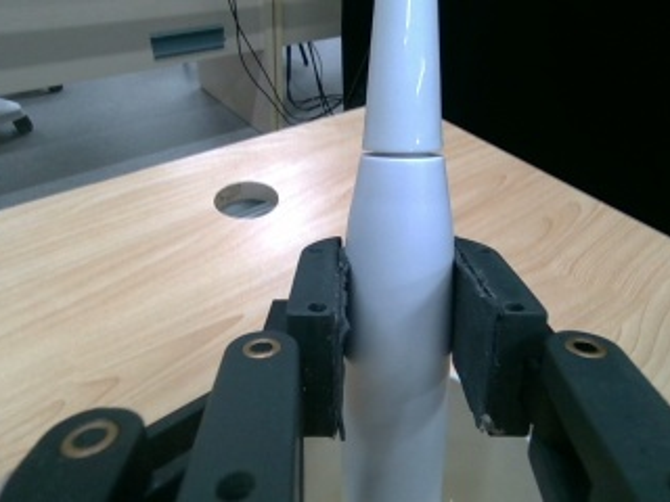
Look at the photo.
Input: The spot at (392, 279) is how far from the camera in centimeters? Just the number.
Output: 9.1
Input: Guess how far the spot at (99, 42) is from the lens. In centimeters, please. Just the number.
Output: 116.1
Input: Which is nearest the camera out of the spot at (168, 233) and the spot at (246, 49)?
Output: spot at (168, 233)
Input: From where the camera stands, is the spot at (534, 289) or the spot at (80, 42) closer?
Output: spot at (534, 289)
